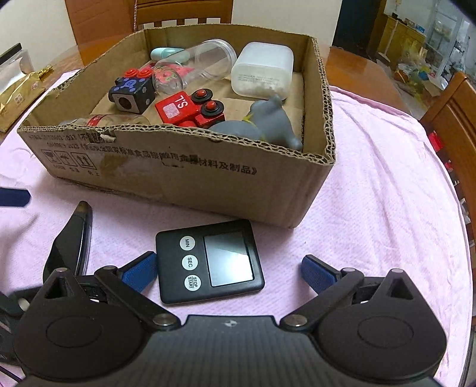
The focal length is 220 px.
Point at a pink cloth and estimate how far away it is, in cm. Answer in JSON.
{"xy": [386, 208], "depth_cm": 16.9}
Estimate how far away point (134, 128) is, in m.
0.101
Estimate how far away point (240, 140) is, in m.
0.096
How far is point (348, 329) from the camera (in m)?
0.048
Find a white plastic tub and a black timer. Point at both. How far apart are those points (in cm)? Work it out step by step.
White plastic tub: at (261, 71), depth ~ 19.1 cm
Black timer: at (210, 261), depth ~ 14.2 cm
Gap across the image ~ 17.5 cm
Depth gap = 19.1 - 14.2 = 4.9 cm
Total distance = sqrt(gap across the image**2 + depth gap**2) = sqrt(17.5**2 + 4.9**2) = 18.2 cm
